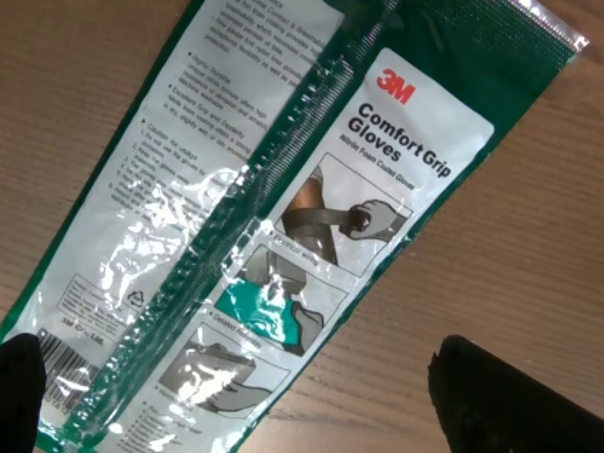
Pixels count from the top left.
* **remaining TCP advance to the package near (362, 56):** 4.5 inches
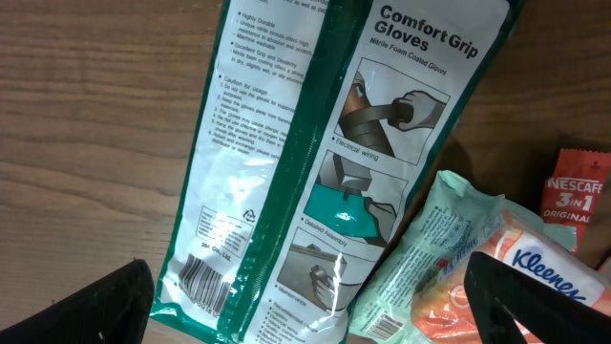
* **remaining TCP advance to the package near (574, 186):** 2.9 inches
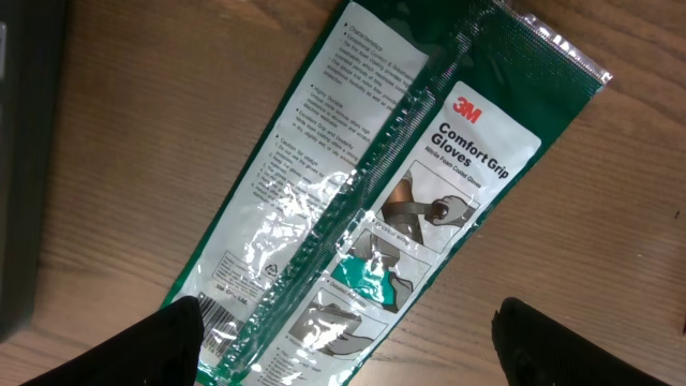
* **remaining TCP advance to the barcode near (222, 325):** 3.6 inches
